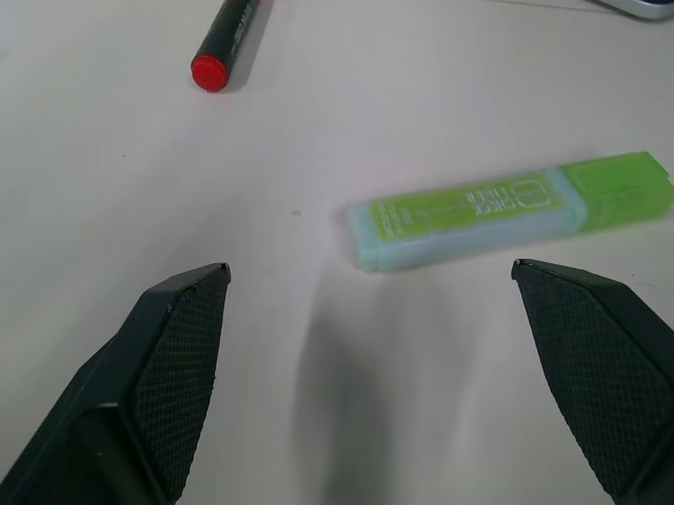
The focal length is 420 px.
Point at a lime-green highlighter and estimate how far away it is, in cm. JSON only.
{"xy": [411, 230], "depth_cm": 14.0}
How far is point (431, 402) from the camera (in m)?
0.123
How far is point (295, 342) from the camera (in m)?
0.133
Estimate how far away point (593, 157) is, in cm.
17.7
